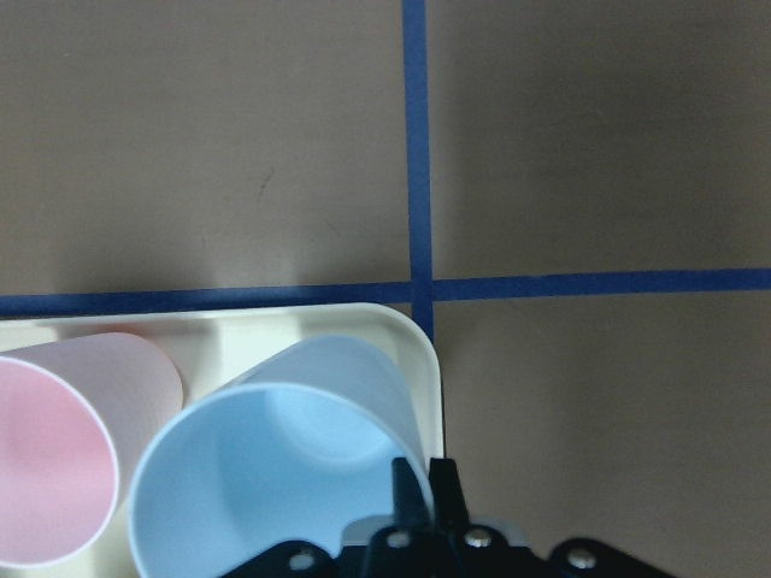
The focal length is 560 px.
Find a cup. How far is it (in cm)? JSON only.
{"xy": [87, 400], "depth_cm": 18.2}
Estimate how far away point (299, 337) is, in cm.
25.9
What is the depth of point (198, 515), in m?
0.164
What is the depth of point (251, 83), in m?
0.245
